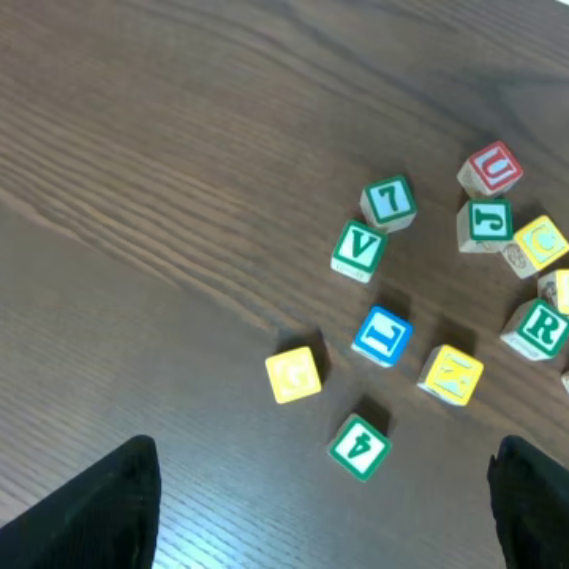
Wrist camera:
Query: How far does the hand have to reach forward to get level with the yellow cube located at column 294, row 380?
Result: 7.9 inches from the fingertips.
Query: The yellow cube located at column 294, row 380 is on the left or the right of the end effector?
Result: left
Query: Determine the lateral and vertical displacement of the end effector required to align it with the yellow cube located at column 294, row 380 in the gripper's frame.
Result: Move the gripper 0.7 inches to the left and 5.1 inches down.
